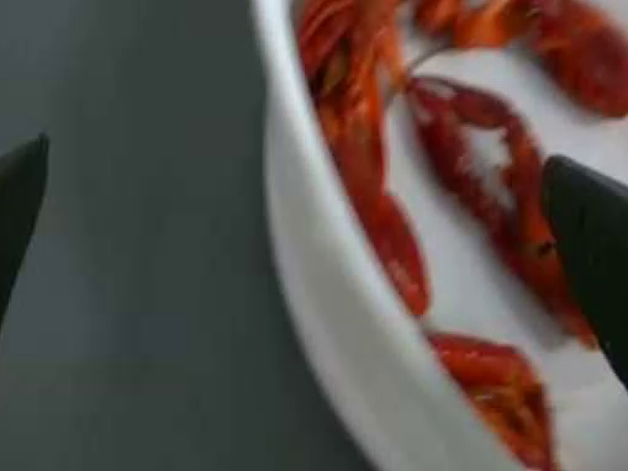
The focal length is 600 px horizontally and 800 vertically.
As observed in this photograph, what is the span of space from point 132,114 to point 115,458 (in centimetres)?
9.5

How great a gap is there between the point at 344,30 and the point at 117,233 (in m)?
0.098

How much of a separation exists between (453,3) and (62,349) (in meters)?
0.180

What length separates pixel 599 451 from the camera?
0.219 meters

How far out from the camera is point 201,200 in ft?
0.728

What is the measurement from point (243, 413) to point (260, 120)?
0.087 meters

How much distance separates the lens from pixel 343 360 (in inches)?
7.02

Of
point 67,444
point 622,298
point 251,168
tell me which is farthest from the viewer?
point 251,168

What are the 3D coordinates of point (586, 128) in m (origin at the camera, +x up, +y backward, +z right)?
(0.034, -0.262, 0.112)

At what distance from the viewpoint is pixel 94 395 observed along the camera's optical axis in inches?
7.52

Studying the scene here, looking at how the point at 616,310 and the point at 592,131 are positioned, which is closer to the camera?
the point at 616,310

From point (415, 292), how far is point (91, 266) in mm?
110

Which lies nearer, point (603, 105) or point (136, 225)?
point (136, 225)

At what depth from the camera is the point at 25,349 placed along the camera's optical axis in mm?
188

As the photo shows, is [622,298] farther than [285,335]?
No

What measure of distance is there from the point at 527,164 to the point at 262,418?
0.115m

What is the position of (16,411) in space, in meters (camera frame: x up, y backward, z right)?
(-0.042, -0.182, -0.093)

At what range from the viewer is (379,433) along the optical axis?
0.190m

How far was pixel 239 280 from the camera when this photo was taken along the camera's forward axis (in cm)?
21.7

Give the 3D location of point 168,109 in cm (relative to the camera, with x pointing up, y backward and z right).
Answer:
(3.7, -22.9, -5.7)

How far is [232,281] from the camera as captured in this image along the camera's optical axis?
0.710 ft

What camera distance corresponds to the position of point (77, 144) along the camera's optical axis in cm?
21.3

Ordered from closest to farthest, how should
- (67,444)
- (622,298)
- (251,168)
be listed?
1. (622,298)
2. (67,444)
3. (251,168)
